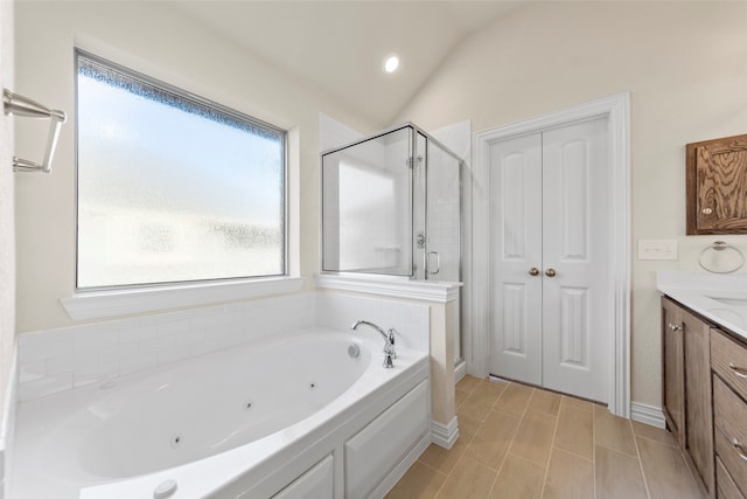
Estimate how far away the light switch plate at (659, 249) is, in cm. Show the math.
Edge pixels: (637, 249), (677, 249)
Physical size ≈ 24.2 cm
Apparent size = 677 - 637 = 40 px
Focal length ≈ 290 px
Distance = focal length · physical size / apparent size = 290 · 24.2 / 40 = 175.4 cm
